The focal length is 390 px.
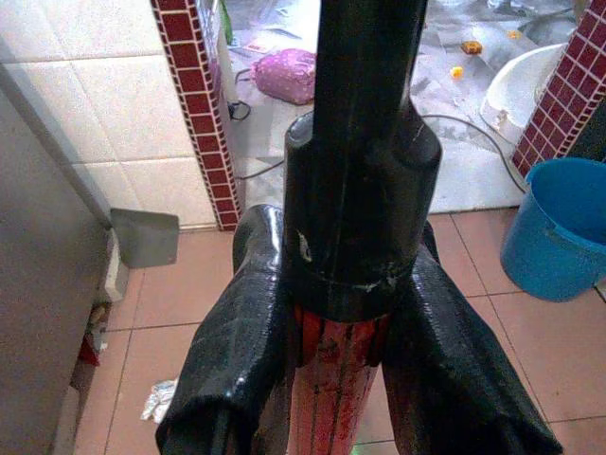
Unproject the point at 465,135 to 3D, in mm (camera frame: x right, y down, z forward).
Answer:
(548, -313, 1312)

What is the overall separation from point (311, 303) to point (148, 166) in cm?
92.3

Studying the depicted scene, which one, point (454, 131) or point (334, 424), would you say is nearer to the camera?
point (334, 424)

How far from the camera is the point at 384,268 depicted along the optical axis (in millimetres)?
62

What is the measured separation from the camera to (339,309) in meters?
0.066

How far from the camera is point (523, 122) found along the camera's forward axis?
1.224m

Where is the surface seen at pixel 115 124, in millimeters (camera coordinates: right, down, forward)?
(-402, -217, 815)

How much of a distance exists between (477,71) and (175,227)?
1.345m

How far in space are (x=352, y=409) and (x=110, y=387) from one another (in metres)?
0.893

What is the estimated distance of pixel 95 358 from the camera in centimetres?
85.3

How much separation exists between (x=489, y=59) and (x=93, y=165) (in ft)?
5.179

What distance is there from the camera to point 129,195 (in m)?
0.964

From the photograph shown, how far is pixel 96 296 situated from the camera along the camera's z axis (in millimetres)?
891

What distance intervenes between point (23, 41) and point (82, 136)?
0.203 meters

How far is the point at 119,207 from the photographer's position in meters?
0.992

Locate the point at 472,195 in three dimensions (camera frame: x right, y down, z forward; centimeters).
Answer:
(49.5, -9.1, 113.2)

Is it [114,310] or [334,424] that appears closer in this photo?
[334,424]

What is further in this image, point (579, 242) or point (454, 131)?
point (454, 131)

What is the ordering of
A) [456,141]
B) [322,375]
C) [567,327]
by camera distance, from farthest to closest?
[456,141] → [567,327] → [322,375]

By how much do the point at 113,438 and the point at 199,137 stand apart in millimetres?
638

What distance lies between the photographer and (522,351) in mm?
846

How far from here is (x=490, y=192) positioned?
3.732 feet

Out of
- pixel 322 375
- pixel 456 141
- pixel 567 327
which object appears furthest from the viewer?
pixel 456 141
